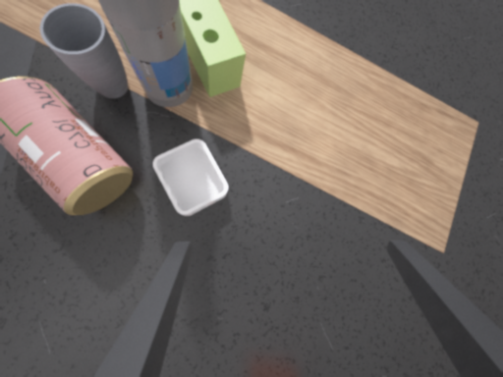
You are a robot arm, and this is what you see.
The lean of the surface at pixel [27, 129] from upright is 87 degrees.
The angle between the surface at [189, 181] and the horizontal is 0 degrees.
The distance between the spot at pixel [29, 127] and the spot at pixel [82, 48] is 104mm.
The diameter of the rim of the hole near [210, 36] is 17mm.
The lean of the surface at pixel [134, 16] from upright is 0 degrees.
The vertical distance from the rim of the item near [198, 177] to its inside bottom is 19mm.
